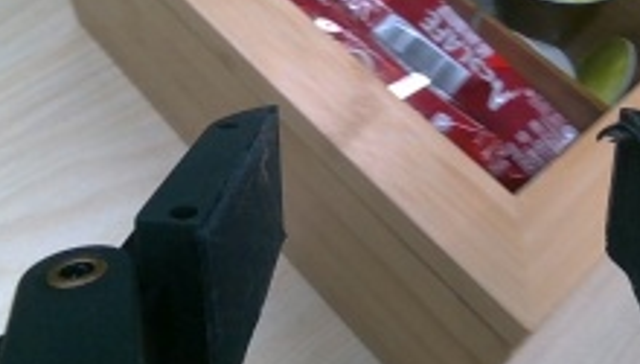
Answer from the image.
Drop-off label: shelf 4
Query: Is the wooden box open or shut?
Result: The wooden box is open at the top.
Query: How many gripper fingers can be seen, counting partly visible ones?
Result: Two gripper fingers can be seen, one on the left and one partly in view on the right.
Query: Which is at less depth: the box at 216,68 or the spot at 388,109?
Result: the spot at 388,109
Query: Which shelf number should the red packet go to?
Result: Shelf 4
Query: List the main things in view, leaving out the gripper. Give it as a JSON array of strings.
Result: ["wooden box", "red packet with white print", "green rounded object", "light wood surface"]
